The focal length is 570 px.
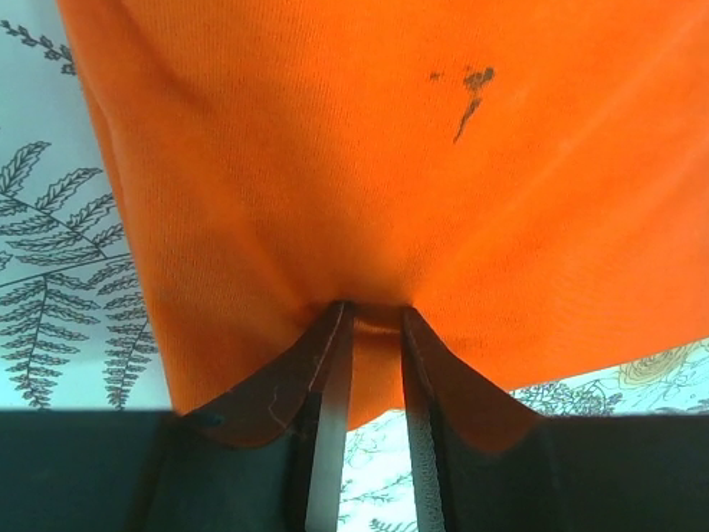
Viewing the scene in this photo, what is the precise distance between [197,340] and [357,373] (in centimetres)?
4.6

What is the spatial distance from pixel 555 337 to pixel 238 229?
106 mm

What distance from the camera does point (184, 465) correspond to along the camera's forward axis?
0.036 m

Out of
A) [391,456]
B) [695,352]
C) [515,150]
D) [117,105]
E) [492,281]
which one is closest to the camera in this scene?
[117,105]

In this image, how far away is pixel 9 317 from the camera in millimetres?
125

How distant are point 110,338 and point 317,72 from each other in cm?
8.1

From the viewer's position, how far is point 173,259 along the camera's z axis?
0.115 meters

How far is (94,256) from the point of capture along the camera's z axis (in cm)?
12.1

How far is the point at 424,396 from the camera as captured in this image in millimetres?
87

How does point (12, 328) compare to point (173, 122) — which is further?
point (12, 328)

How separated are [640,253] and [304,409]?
12.3cm

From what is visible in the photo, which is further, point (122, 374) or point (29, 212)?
point (122, 374)

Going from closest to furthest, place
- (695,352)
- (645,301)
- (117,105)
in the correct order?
(117,105), (645,301), (695,352)

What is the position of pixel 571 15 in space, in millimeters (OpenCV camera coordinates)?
(44, -51, 110)

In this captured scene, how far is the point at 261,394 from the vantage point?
0.283ft

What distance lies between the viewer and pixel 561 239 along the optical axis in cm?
14.7

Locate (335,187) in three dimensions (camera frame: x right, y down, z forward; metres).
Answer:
(-0.004, -0.017, 0.119)

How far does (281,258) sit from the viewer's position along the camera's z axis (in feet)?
0.416

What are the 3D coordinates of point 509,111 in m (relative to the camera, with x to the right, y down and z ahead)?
(0.034, -0.034, 0.120)

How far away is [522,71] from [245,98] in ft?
0.188

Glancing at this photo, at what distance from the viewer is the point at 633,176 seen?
14.2 cm

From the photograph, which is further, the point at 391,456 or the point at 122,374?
the point at 391,456

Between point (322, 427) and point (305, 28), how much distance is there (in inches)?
2.64
